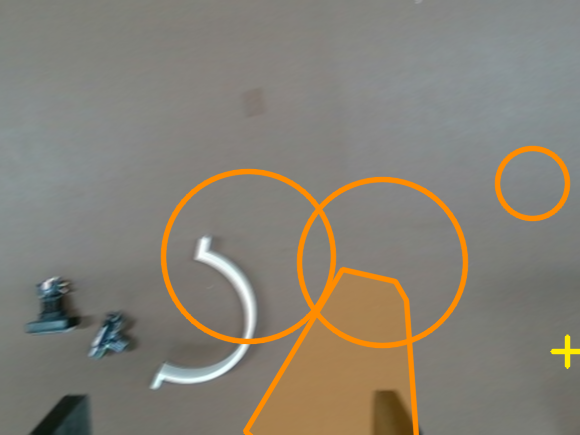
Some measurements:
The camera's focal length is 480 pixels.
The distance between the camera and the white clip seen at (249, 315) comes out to 22.3 in.
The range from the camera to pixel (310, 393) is 23.1 in.
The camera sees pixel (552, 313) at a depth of 22.6 in.
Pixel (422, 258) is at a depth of 22.5 in.
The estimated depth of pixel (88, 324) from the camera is 23.0 in.
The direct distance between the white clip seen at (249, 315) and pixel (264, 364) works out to 2.7 in.
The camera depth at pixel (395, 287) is 22.6 in.
